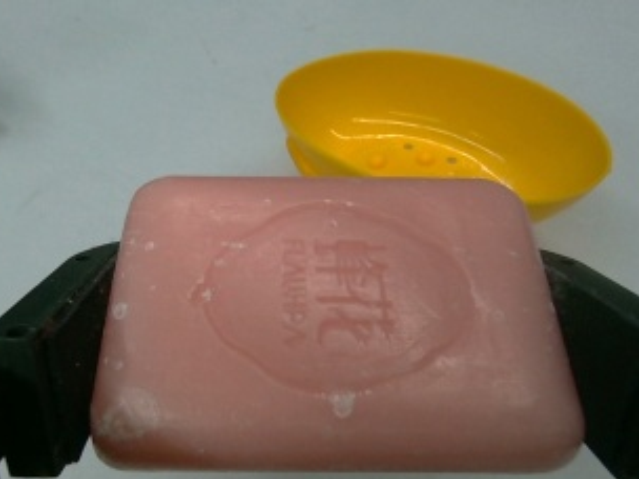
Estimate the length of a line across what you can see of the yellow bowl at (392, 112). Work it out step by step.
True size ~ 12.5 cm
Opposite edges: (276, 96), (610, 159)
Size in pixels = sqrt((610 - 276)**2 + (159 - 96)**2) = 340 px
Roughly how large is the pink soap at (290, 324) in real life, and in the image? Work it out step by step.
True size ~ 7.4 cm
Opposite edges: (108, 324), (555, 324)
Size in pixels = 555 - 108 = 447 px
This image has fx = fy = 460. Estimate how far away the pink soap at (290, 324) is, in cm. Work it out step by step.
Distance from the camera = focal length * true size / size in pixels = 460 * 7.4 / 447 = 7.6 cm
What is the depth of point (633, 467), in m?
0.07
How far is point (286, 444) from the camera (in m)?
0.07
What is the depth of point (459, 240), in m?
0.08
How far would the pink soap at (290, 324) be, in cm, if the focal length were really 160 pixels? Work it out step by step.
Distance from the camera = focal length * true size / size in pixels = 160 * 7.4 / 447 = 2.6 cm
